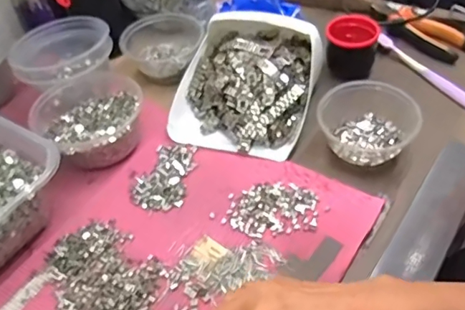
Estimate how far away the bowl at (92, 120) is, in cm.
55.1
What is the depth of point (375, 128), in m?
0.516
